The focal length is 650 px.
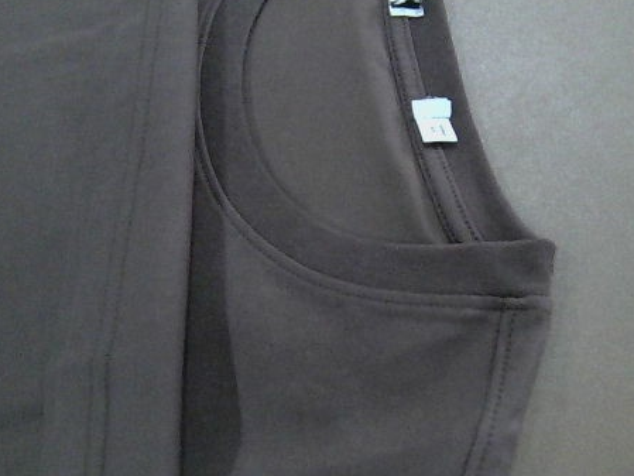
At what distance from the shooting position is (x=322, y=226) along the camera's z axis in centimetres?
21.8

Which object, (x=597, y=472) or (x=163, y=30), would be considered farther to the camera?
(x=163, y=30)

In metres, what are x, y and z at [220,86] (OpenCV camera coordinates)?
(-0.036, -0.057, 0.252)

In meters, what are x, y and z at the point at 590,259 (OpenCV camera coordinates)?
(0.085, 0.007, 0.198)

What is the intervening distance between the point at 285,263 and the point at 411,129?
0.212 ft

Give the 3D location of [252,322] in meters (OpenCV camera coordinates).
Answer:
(-0.021, 0.027, 0.208)

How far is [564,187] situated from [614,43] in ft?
0.206

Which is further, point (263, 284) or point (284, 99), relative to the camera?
point (284, 99)

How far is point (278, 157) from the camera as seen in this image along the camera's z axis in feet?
0.767

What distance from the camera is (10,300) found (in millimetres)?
227

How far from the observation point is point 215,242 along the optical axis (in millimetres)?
223

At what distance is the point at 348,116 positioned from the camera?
0.236 meters

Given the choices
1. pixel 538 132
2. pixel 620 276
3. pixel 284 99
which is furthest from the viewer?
pixel 284 99

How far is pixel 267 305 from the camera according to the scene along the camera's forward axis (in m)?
0.209

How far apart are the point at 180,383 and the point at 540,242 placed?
4.75 inches

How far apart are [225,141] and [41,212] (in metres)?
0.070

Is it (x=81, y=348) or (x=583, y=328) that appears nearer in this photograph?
(x=583, y=328)

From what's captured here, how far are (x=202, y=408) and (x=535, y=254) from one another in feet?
0.371

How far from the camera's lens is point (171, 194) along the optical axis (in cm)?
23.4

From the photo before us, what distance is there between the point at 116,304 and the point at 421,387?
0.341ft

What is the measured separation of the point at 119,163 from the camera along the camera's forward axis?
24.5 centimetres

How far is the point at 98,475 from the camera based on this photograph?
195 millimetres

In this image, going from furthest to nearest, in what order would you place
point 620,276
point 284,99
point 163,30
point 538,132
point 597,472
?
point 163,30 → point 284,99 → point 538,132 → point 620,276 → point 597,472
